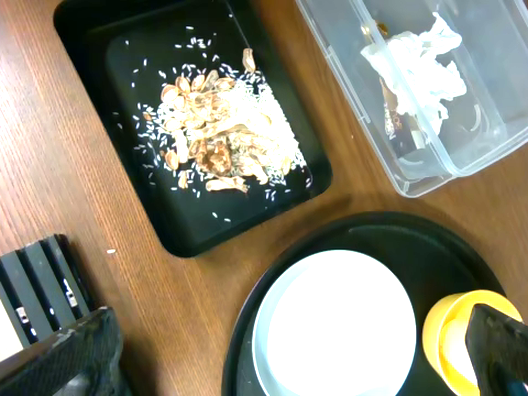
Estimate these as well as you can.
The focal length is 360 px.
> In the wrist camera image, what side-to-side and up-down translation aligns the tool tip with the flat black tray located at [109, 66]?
left by 19.5cm; up by 3.4cm
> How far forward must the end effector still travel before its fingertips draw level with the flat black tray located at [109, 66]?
31.9cm
